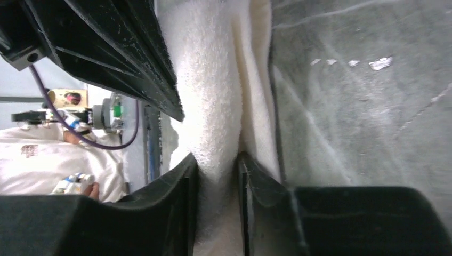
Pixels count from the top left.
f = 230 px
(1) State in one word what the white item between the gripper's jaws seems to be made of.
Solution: Fabric
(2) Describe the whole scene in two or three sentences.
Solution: A black gripper is holding a bunched white cloth over a grey surface with pale streaks and a few shiny spots. At the left, the background is bright and cluttered, with a dark cable, some equipment and what looks like a person in white clothing.
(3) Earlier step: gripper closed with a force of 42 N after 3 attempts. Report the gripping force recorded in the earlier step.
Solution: 42 N
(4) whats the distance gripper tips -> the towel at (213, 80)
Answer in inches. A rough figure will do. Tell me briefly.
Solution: I estimate 2 inches.
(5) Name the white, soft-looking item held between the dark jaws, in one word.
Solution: Towel
